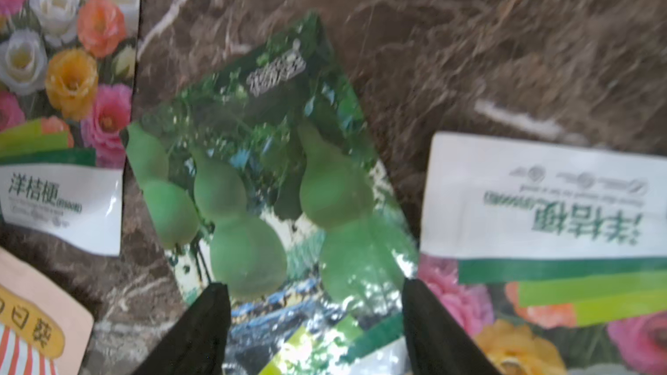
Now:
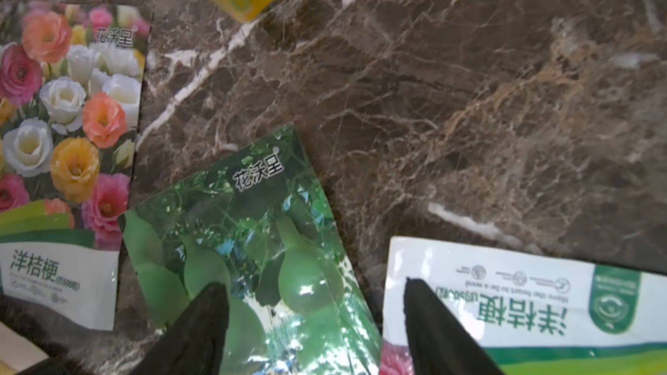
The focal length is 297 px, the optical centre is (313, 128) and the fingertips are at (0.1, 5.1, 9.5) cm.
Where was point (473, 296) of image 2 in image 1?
[528, 203]
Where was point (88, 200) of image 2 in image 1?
[87, 116]
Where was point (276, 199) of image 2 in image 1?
[296, 102]
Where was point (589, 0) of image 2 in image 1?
out of view
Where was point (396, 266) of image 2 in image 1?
[438, 171]
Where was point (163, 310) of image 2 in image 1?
[172, 231]
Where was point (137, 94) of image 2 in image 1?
out of view
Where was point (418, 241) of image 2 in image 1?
[465, 139]
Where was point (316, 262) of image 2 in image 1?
[342, 173]
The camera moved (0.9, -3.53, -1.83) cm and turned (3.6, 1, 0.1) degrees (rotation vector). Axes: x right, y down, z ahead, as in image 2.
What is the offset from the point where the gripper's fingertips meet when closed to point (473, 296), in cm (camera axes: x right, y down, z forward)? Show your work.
In image 1: (528, 203)
Lens distortion: small
Without the rotation = (528, 203) rotated by (-3.6, -1, -0.1) degrees = (524, 222)
Disparity in y = 222 − 296 = -74 px
Pixels from centre = 222 − 128 = 94 px
Depth = (focal length × move down − pixels from centre × move ahead) / disparity = (297 × (-3.53) − 94 × (-1.83)) / (-74) = (-1048.41 − (-172.02)) / (-74) = -876.39 / (-74) = 11.8 cm
Right of the camera ≈ 6.3 cm
Down from the camera ≈ 6.2 cm
Offset = (right, down, depth) − fingertips = (6.3, 6.2, 11.8) − (0.1, 5.1, 9.5) = (6.2, 1.1, 2.3) cm
Would closing now pinch that exact spot? no
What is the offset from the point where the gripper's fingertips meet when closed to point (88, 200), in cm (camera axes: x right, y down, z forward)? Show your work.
In image 1: (87, 116)
Lens distortion: small, but non-square pixels can throw off triangulation
Estimated depth ≈ 17.4 cm
Right of the camera ≈ -13.3 cm
Down from the camera ≈ 4.0 cm
Offset = (right, down, depth) − fingertips = (-13.3, 4.0, 17.4) − (0.1, 5.1, 9.5) = (-13.4, -1.1, 7.9) cm
Would closing now pinch that exact spot? no
